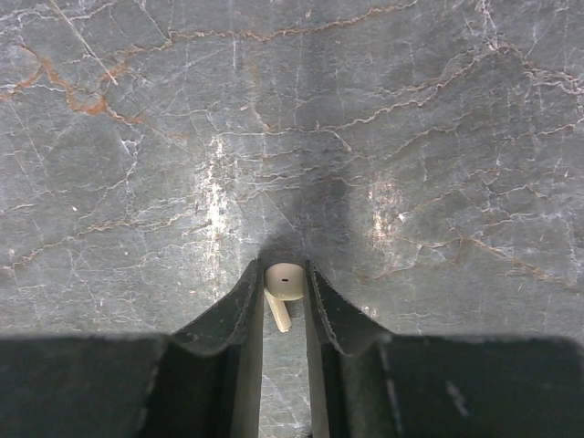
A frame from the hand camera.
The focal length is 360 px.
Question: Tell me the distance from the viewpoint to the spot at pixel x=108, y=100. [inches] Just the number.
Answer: 5.6

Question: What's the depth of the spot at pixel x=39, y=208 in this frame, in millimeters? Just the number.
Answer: 156

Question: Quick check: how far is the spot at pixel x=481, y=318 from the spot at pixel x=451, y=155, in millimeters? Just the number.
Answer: 72

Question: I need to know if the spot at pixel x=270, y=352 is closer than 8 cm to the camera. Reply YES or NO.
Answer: NO

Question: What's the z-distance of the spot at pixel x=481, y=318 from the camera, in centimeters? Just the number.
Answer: 15.2

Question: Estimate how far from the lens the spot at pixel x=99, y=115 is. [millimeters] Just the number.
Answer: 144

